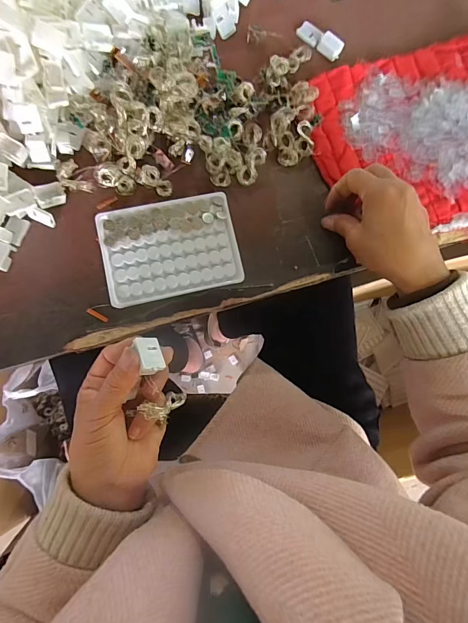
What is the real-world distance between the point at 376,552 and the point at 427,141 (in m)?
0.40

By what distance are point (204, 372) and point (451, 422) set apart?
79.7 cm

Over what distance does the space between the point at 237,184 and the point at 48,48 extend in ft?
0.69

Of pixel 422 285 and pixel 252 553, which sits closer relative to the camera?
pixel 252 553

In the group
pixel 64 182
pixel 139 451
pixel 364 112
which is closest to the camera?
pixel 139 451

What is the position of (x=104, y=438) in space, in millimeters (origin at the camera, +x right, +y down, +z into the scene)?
(-94, 93, 254)

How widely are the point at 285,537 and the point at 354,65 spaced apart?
469 millimetres

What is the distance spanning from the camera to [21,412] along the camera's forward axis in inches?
28.95

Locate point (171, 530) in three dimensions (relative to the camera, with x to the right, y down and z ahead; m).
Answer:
(-0.046, 0.161, 0.258)

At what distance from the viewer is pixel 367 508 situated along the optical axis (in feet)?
0.71

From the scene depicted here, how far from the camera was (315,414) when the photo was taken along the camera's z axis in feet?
1.38

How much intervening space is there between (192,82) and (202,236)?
0.14 metres

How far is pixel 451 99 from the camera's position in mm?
397

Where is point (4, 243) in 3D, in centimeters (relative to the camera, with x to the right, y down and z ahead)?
(-21.9, -6.5, 33.4)

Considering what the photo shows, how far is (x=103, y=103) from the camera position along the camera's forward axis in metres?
0.36

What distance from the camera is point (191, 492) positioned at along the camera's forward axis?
25.0cm

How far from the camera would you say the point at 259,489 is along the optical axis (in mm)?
232

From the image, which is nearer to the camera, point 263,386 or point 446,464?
point 446,464

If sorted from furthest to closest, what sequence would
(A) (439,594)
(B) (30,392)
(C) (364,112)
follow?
(B) (30,392)
(C) (364,112)
(A) (439,594)

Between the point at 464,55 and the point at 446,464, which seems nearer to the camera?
the point at 446,464

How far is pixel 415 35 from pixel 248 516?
0.54 meters

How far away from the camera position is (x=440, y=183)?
0.39 metres

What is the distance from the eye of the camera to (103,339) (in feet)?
1.13
